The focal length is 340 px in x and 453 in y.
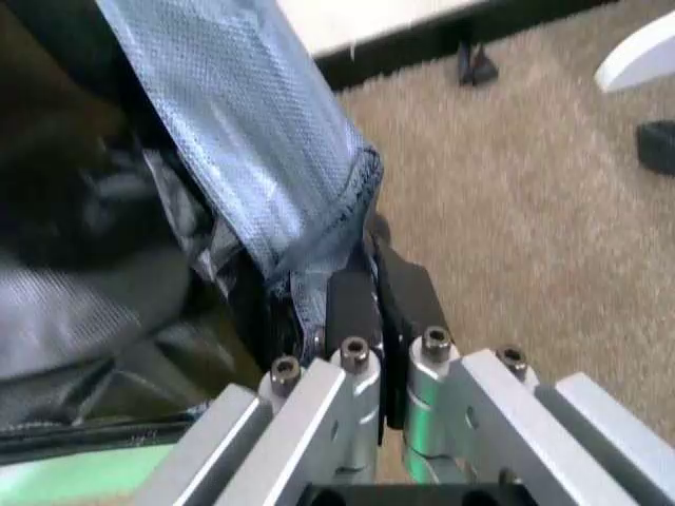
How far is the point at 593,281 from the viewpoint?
0.349m

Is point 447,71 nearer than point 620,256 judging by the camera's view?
No

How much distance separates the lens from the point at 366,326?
98mm

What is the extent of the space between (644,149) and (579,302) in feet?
0.550

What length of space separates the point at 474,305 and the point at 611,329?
0.126 m

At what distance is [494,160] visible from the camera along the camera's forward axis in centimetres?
42.2

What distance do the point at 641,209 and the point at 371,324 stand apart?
420 millimetres

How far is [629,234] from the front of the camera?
35.8cm

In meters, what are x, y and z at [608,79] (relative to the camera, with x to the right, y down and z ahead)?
(0.341, -0.163, 0.422)

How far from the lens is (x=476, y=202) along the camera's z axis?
1.331 feet

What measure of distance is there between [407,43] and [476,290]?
271 mm

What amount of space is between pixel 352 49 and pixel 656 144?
36.2 cm

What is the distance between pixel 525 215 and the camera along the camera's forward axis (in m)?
0.389

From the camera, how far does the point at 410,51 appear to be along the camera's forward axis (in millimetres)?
476

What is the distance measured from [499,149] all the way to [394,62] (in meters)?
0.169

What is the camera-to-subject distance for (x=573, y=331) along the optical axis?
0.335 m

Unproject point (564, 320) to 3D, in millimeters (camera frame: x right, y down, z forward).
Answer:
(231, 49, 340)

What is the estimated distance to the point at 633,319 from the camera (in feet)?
1.079

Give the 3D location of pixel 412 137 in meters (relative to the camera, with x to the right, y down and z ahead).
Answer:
(0.105, -0.117, 0.455)
